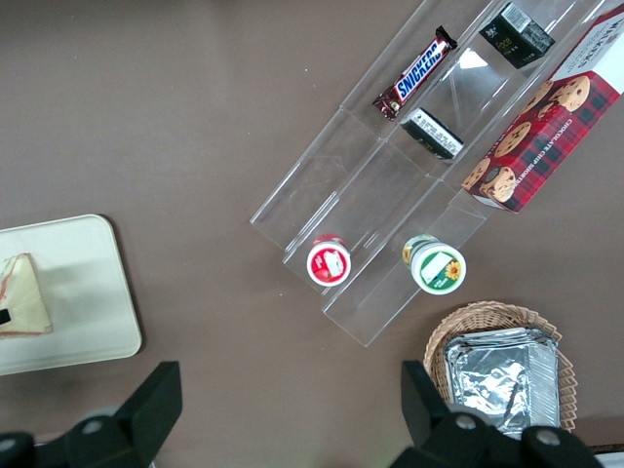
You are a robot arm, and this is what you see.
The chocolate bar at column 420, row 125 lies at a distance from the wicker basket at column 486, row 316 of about 13.9 inches.
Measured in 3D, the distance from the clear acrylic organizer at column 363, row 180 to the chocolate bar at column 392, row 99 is 6.2 inches.
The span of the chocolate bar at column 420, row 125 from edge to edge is 1.3 inches.
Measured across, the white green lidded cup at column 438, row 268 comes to 2.1 inches.
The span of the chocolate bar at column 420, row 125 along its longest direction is 2.8 inches.
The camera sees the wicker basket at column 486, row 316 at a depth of 24.7 inches.
